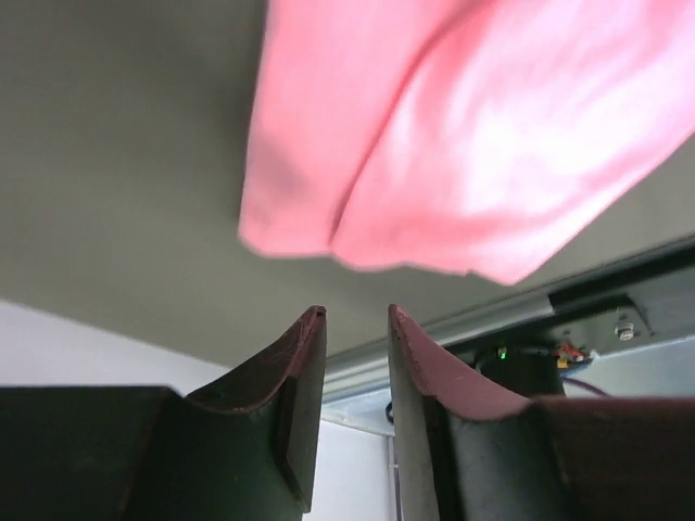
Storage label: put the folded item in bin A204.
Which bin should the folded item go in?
The folded item should go in bin A204.
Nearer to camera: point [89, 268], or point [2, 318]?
Point [89, 268].
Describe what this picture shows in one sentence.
A robot gripper with two dark fingers is above a grey surface with a piece of pink cloth lying on it.
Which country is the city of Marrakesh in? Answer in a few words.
It is in Morocco
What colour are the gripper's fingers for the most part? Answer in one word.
Black
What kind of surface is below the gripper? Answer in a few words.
A plain grey, flat surface
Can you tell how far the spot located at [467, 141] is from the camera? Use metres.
Approximately 0.171 m.
